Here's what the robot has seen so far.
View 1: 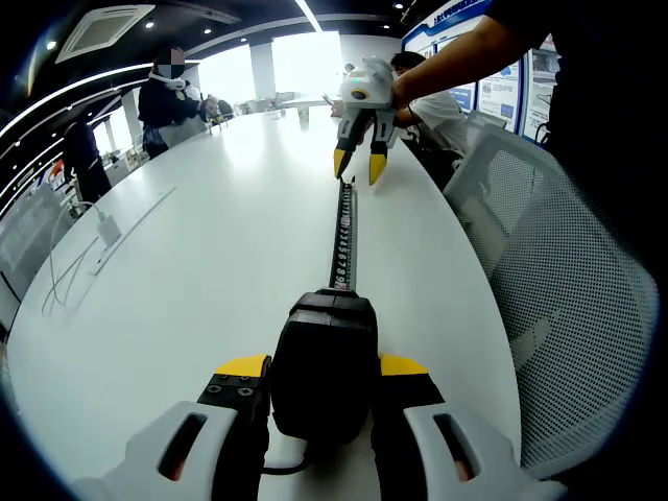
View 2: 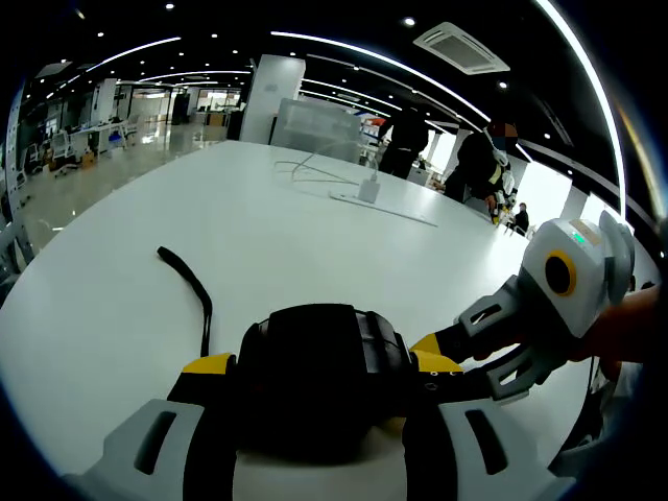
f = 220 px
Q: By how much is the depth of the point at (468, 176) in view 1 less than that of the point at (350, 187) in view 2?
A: 287 millimeters
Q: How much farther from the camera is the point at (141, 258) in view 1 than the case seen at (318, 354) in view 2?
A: 171 millimeters
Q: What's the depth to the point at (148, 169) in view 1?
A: 647 millimeters
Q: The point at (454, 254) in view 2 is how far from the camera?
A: 409 millimeters
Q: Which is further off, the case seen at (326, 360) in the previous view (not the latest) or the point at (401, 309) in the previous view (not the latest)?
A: the point at (401, 309) in the previous view (not the latest)
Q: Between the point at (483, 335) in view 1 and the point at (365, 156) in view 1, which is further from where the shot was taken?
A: the point at (365, 156) in view 1
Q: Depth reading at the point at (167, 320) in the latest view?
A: 136 millimeters
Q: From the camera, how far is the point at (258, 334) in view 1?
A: 169 millimeters
